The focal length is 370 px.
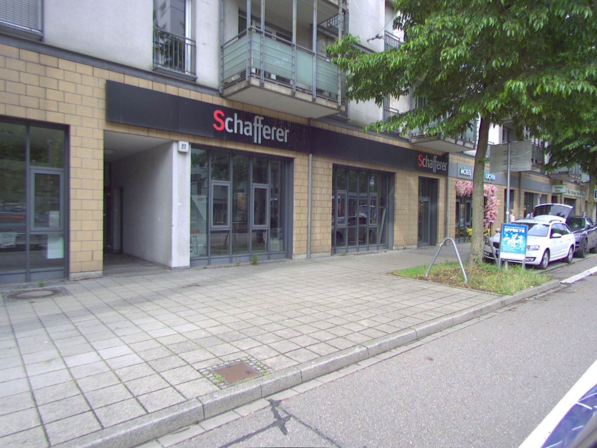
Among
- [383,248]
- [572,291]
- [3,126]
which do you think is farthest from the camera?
[383,248]

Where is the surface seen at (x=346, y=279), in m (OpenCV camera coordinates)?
(1.04, 1.17, 8.12)

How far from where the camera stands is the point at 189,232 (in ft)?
29.3

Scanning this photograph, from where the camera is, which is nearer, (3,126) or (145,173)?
(3,126)

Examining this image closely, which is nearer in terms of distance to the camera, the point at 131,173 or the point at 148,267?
the point at 148,267

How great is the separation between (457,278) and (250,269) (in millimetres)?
4803

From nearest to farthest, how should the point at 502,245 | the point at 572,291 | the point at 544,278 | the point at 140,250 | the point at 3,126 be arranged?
the point at 3,126, the point at 572,291, the point at 544,278, the point at 502,245, the point at 140,250

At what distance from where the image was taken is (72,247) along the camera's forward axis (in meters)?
7.26

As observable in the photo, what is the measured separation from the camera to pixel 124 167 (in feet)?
37.3

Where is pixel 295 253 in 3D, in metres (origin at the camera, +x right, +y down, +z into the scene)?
(-0.09, 0.84, 11.15)

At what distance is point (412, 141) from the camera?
15.1 meters

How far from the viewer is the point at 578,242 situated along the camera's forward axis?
14692mm

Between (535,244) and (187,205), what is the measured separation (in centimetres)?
1031

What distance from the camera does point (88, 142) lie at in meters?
7.36

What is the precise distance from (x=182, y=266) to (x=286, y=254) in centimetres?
351

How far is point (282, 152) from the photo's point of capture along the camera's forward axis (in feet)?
35.0

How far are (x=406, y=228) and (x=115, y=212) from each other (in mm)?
10931

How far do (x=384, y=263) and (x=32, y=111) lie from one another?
9.04 metres

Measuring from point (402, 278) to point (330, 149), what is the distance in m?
5.01

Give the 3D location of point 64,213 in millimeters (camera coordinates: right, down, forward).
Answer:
(-4780, -201, 7453)

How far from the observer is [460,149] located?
1680 centimetres

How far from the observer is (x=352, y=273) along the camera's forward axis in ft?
29.1
